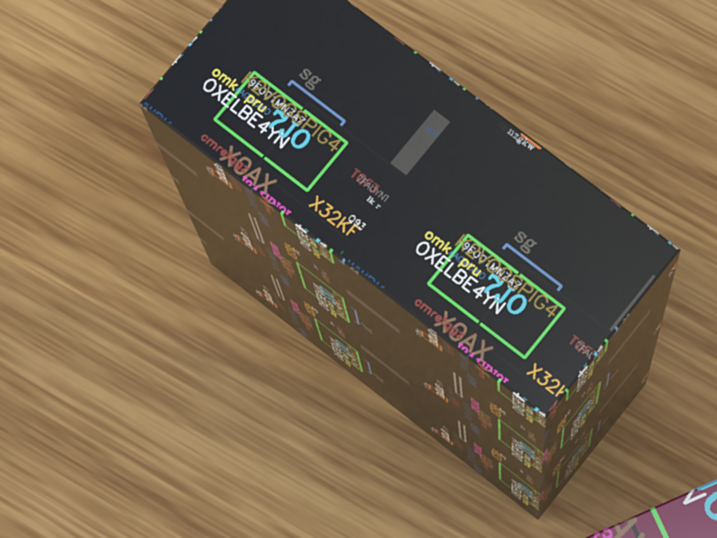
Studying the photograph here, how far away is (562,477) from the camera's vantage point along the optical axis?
911mm

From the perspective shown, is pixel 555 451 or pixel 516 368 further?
pixel 555 451

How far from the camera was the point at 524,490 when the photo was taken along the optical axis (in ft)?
2.95

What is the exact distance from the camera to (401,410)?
0.94 m

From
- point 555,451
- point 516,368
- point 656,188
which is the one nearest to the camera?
point 516,368

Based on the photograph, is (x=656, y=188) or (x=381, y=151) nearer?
(x=381, y=151)

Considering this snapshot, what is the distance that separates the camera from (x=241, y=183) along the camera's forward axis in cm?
76.9

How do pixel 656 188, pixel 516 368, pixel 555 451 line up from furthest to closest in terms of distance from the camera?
pixel 656 188 > pixel 555 451 > pixel 516 368

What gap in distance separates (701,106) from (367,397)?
0.16 meters

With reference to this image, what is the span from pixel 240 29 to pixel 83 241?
0.701 feet

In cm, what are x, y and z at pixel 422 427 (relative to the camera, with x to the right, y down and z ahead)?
(2.3, 5.7, 94.5)

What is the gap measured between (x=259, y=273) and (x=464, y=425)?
9.1cm

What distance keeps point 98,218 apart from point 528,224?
10.19 inches

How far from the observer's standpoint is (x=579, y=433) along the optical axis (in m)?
0.86

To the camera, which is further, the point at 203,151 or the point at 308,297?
the point at 308,297

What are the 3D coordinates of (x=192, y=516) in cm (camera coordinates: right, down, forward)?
(-5.9, 8.9, 94.7)

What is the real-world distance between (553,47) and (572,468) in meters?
0.16

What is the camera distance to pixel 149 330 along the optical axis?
96.4 centimetres

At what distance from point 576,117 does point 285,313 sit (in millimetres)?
133

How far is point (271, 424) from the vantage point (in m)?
0.95

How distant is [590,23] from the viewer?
0.98 metres

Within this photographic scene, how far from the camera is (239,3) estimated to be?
78.2 centimetres

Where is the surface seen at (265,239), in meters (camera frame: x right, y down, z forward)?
(-0.029, -0.009, 0.828)
